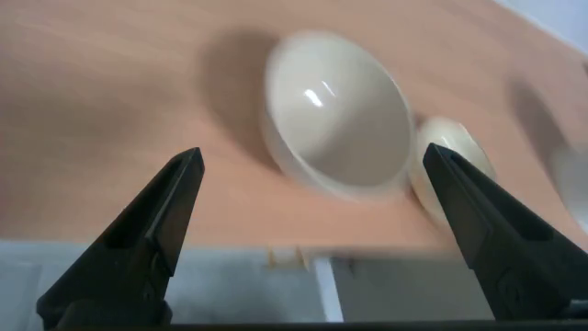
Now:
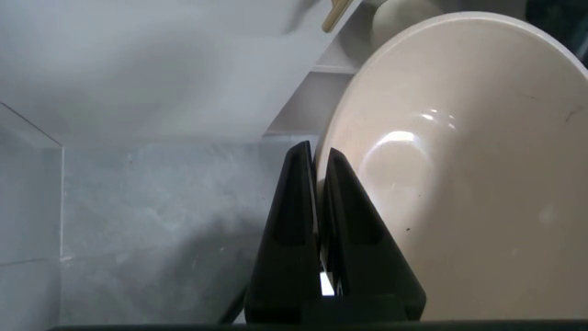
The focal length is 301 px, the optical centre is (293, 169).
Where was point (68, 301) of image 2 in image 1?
out of view
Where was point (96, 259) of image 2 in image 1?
out of view
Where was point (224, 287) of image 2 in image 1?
out of view
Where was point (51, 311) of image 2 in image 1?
out of view
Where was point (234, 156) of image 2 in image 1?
[199, 269]
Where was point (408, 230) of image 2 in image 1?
out of view
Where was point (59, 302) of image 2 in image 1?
out of view
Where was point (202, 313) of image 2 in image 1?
out of view
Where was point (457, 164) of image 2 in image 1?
out of view
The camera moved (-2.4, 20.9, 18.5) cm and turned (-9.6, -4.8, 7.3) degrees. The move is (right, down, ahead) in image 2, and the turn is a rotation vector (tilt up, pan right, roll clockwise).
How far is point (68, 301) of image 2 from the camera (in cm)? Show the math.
Match in image 1: out of view, so can't triangulate
Depth ≈ 60.9 cm
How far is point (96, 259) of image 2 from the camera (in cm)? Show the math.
Match in image 1: out of view, so can't triangulate
Depth ≈ 63.7 cm
